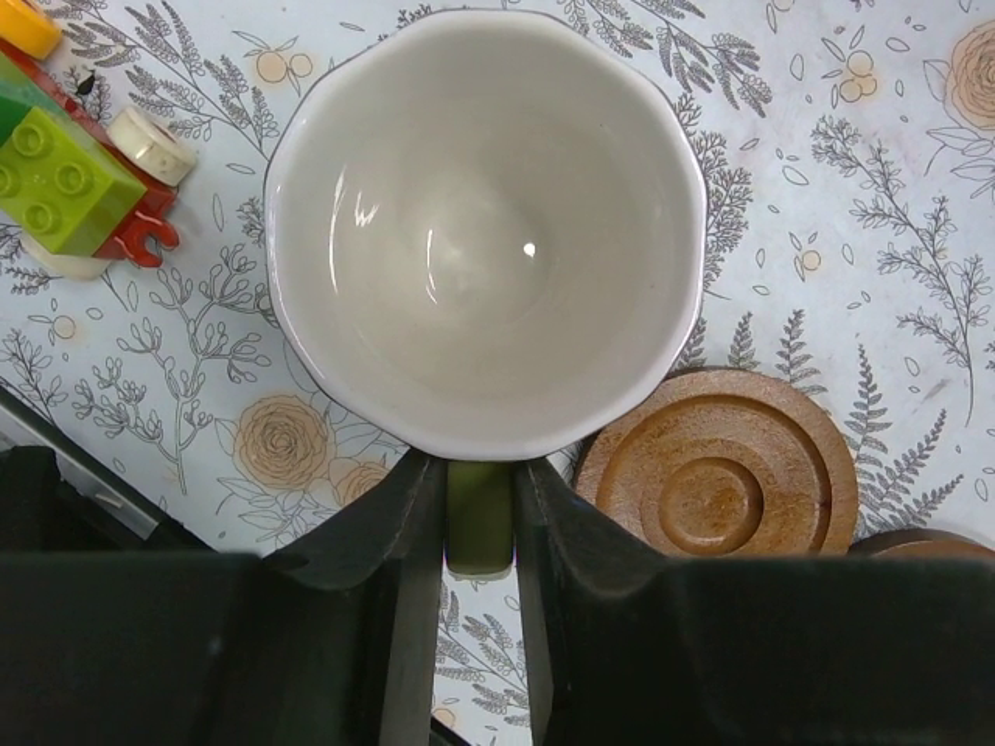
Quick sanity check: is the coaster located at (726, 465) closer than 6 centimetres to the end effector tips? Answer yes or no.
No
